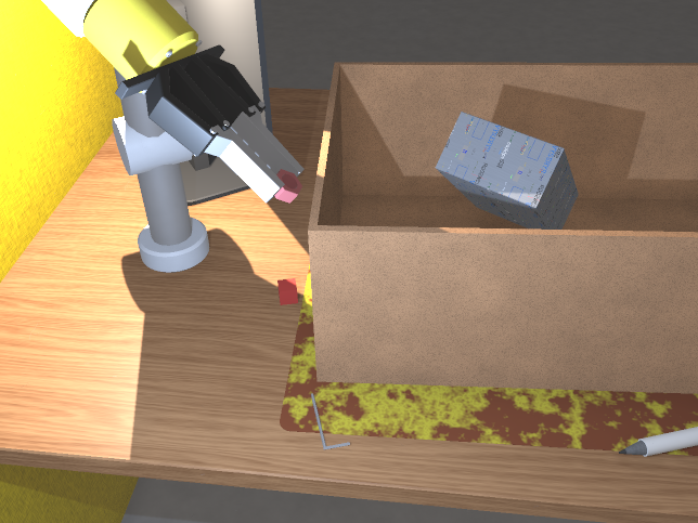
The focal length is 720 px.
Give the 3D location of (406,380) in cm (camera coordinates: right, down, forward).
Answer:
(6.7, 13.8, 83.4)

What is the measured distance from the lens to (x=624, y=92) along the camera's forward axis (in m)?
1.016

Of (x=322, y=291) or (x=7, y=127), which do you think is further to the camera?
(x=7, y=127)

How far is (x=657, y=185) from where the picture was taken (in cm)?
110.7

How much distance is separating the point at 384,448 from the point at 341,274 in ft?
0.638

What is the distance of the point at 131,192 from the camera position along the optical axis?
1165mm

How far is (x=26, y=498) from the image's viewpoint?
1.093m

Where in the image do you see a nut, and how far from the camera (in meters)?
[288, 186], 0.500 meters

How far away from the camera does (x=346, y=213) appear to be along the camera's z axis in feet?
3.620

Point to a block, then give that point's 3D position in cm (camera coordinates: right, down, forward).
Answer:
(287, 291), at (-8.0, 4.0, 93.5)

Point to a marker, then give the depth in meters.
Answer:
(684, 439), 0.754 meters

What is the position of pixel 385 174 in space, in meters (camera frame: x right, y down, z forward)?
(0.056, -0.134, 1.118)

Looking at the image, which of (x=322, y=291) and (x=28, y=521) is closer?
(x=322, y=291)

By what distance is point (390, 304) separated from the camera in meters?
0.761

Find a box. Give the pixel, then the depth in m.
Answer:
[509,173], 0.827 m

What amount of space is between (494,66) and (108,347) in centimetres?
63.5

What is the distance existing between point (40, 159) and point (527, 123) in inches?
28.55

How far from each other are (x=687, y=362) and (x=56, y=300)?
2.566ft

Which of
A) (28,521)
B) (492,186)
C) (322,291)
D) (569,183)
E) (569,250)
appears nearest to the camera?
(569,250)

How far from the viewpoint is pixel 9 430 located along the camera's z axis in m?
0.792

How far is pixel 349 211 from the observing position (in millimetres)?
1108
